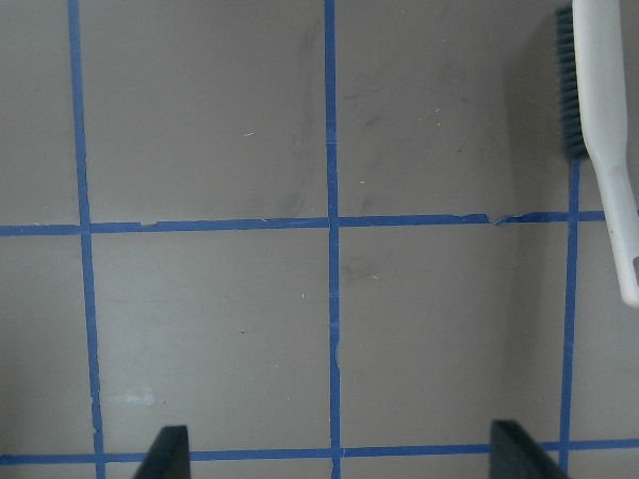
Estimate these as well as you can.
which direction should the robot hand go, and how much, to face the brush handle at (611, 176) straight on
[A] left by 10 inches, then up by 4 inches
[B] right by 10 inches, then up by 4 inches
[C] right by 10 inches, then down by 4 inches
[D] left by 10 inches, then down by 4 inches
[B] right by 10 inches, then up by 4 inches
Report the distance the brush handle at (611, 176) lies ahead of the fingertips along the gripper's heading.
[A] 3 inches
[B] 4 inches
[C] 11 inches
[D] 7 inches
[C] 11 inches
